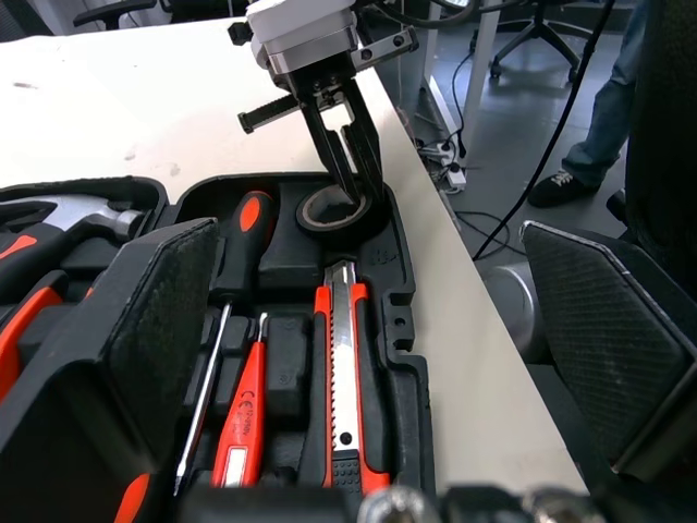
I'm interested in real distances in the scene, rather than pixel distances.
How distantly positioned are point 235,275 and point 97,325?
0.18 m

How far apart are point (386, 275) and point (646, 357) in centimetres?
17.6

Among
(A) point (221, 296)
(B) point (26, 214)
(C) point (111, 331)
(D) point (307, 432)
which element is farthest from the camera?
(B) point (26, 214)

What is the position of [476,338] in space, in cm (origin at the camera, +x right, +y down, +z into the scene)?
(6.4, 3.9, 21.7)

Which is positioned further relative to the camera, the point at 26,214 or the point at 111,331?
the point at 26,214

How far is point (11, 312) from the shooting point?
22.4cm

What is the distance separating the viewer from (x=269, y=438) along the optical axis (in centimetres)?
18.6

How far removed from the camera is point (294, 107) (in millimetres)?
272

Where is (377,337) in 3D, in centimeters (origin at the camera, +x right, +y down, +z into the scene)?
(1.3, 3.7, 20.7)

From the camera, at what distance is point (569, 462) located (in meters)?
0.17

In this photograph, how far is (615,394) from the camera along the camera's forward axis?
6.7cm

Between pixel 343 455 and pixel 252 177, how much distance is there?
194 millimetres

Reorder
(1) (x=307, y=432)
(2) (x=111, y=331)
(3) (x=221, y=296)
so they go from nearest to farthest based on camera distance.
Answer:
1. (2) (x=111, y=331)
2. (1) (x=307, y=432)
3. (3) (x=221, y=296)

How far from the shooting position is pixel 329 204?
281 millimetres

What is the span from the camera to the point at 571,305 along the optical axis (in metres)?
0.08

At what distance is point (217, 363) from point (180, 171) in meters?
0.22

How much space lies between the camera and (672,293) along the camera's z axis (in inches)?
2.48

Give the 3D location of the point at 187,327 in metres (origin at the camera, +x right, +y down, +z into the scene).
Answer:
(-0.029, 0.012, 0.077)

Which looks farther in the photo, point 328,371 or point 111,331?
point 328,371

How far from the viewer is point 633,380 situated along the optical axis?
0.06 metres

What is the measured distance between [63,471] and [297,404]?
14.0 cm

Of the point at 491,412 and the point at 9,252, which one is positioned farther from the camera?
the point at 9,252

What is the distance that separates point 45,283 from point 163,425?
22.2 centimetres
